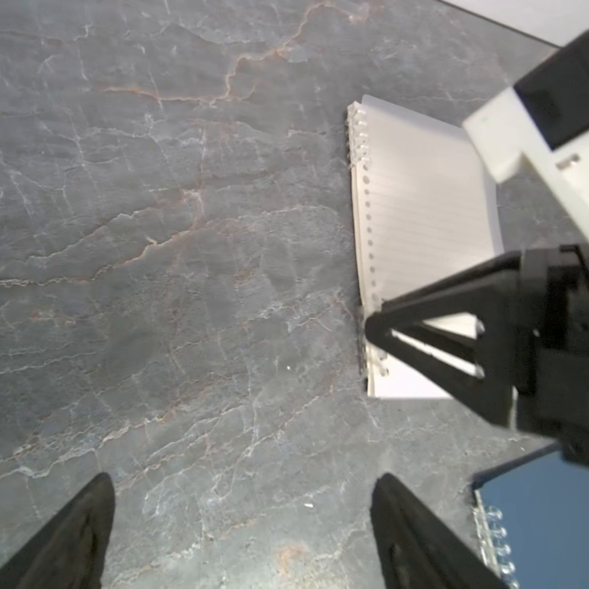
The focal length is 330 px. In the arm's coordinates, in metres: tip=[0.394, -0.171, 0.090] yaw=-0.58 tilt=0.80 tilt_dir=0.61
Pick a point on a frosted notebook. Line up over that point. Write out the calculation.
Frosted notebook: pixel (427, 231)
Where the gripper would land: (189, 443)
Offset right in the image ≈ 0.185 m
Offset up in the image ≈ 0.139 m
Image right, in the arm's axes = (cos(yaw), sin(yaw)) = (cos(-0.58), sin(-0.58)) = (0.836, -0.548)
Image up, in the arm's axes = (-sin(yaw), cos(yaw)) = (0.548, 0.836)
Move = offset right * image right + offset up * image up = 0.185 * (0.836, -0.548) + 0.139 * (0.548, 0.836) = (0.231, 0.015) m
Goal = tip + move = (0.394, -0.171) + (0.231, 0.015) = (0.625, -0.156) m
Distance to move = sqrt(0.231^2 + 0.015^2) = 0.231 m
Lined up before the move (within 0.02 m)? 0.231 >= 0.02, so no
